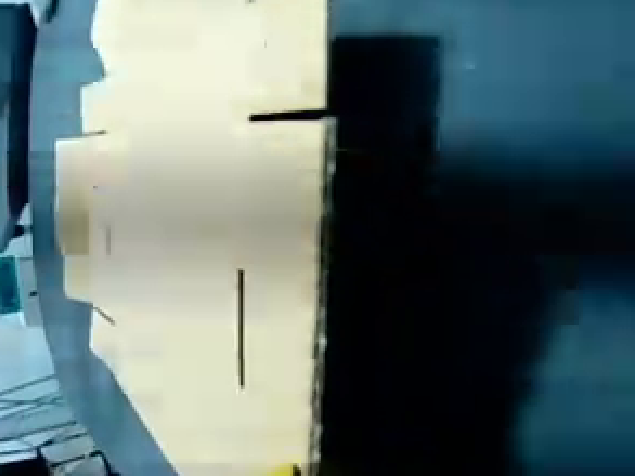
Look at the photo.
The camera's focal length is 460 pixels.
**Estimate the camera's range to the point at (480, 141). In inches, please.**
4.0 in

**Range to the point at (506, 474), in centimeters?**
9.6 cm

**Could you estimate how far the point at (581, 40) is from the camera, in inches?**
3.2 in

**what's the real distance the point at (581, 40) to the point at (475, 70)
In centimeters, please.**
2.8 cm

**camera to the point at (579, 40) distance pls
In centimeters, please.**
8.1 cm

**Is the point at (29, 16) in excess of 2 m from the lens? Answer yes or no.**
no

